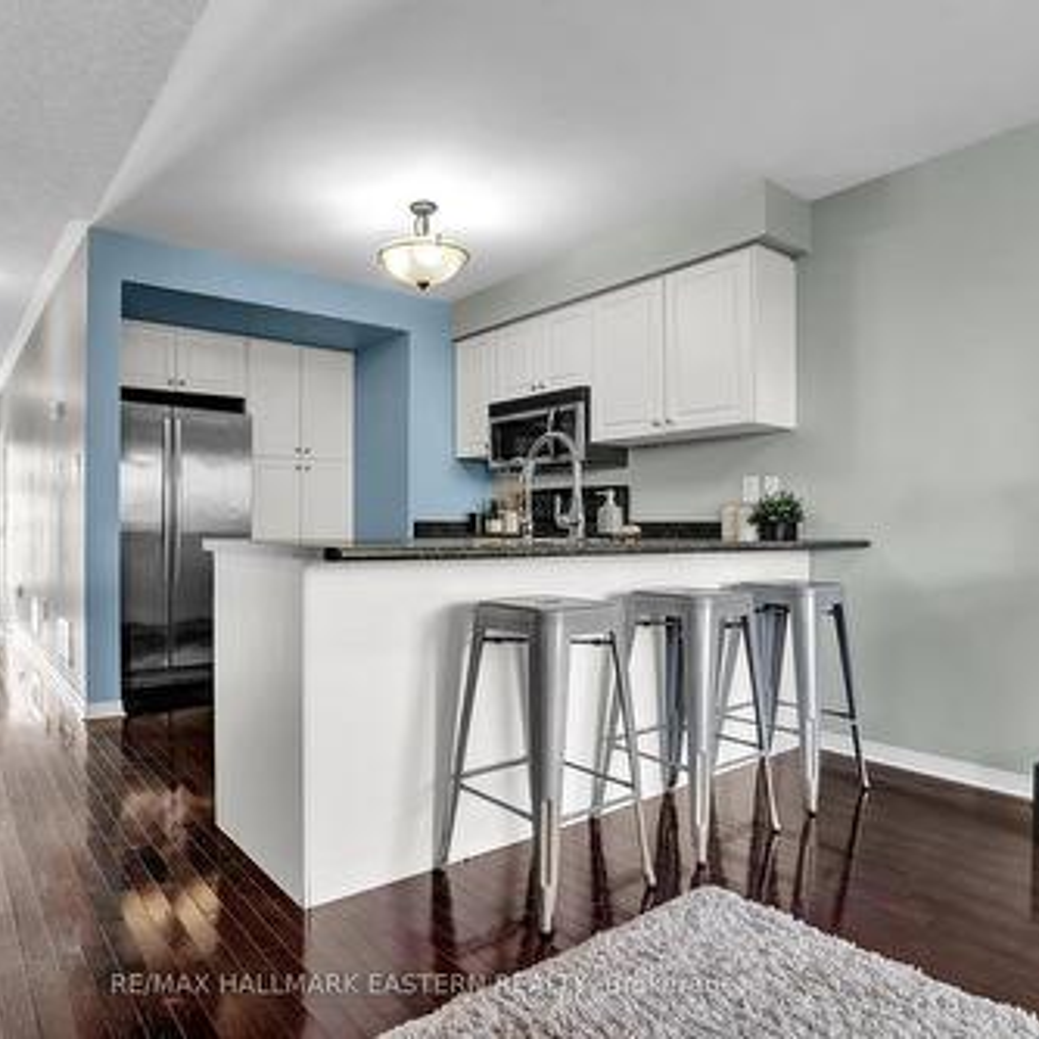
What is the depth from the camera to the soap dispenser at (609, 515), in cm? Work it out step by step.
Edges: (610, 488), (610, 536)
Actual size parallel to the image plane ≈ 27.5 cm
Size in pixels = 536 - 488 = 48 px
Focal length ≈ 760 px
Depth = focal length × actual size / size in pixels = 760 × 27.5 / 48 = 435.4 cm
